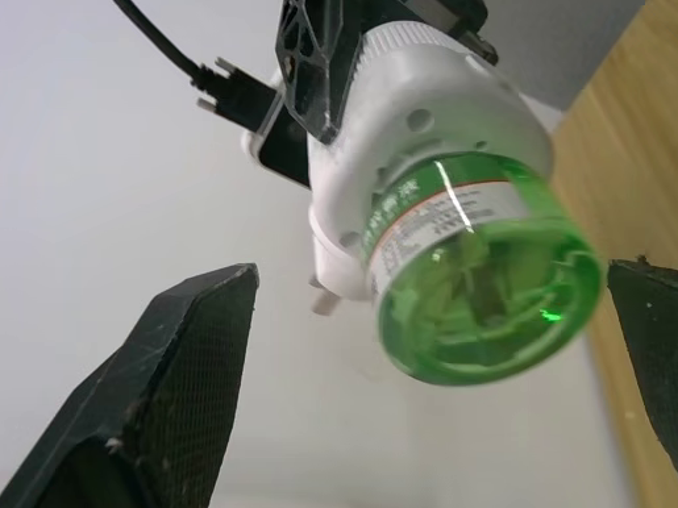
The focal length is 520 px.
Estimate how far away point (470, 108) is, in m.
0.103
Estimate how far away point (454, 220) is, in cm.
8.9
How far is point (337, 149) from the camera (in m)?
0.110
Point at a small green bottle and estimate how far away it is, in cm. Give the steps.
Position in the image: (481, 312)
Edge pixels: (405, 175), (532, 364)
Size in the image = sqrt((532 - 405)**2 + (364 - 175)**2) = 228 px
Physical size ~ 4.6 cm
Distance from the camera = focal length * physical size / size in the image = 520 * 4.6 / 228 = 10.5 cm
